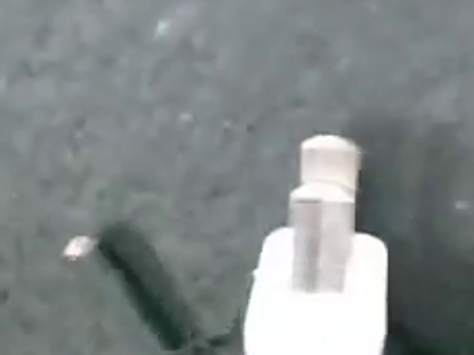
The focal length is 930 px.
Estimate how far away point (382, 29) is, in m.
0.104
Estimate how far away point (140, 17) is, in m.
0.105
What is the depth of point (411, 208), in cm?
11.3
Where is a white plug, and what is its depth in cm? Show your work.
Position in the image: (317, 312)
Endpoints: (245, 328), (380, 353)
Apparent span = sqrt((380 - 245)^2 + (353 - 328)^2) = 137 px
True span ≈ 1.6 cm
Distance = focal length * true span / apparent span = 930 * 1.6 / 137 = 10.9 cm
